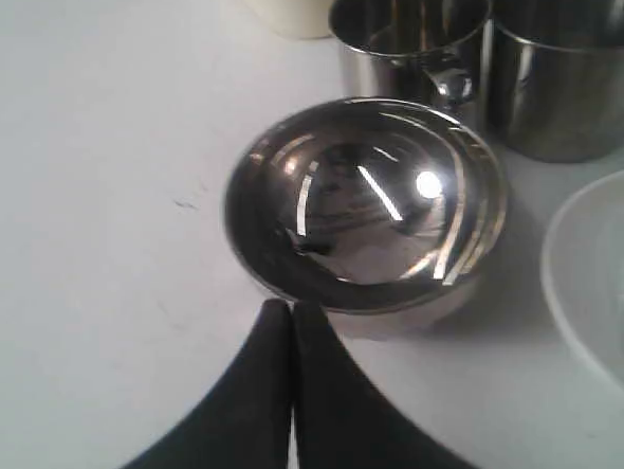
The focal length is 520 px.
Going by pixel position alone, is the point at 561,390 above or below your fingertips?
In the image, the point at 561,390 is below the fingertips.
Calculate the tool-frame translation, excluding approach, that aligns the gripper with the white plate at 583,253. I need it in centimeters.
Shift 13.3 cm to the right and 3.5 cm down.
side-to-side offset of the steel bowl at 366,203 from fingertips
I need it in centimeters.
About 3.9 cm to the right.
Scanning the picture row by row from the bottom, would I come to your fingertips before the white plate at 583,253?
Yes.
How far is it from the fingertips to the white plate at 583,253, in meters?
The white plate at 583,253 is 0.178 m away.
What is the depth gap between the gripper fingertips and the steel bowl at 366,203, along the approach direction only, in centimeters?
Approx. 13.6 cm.
